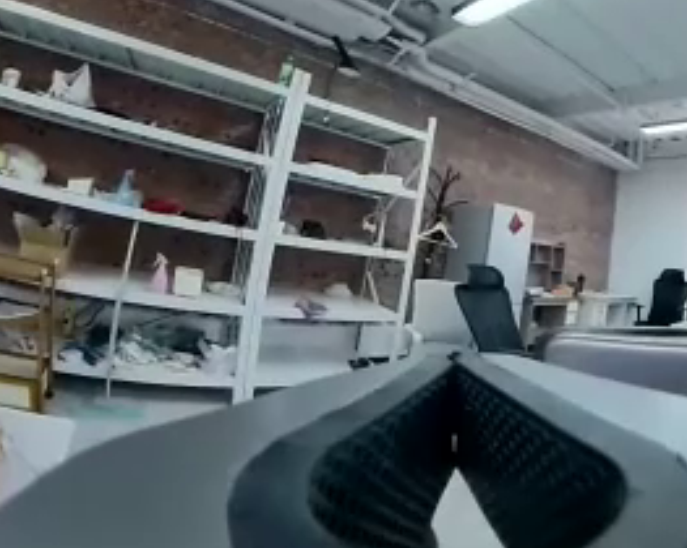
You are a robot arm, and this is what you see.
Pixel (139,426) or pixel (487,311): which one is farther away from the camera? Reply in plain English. pixel (487,311)
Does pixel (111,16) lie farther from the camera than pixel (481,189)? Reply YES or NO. NO
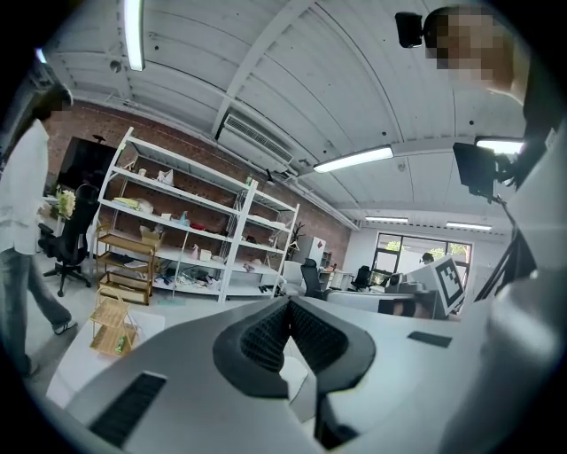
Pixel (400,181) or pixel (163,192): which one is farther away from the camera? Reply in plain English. pixel (400,181)
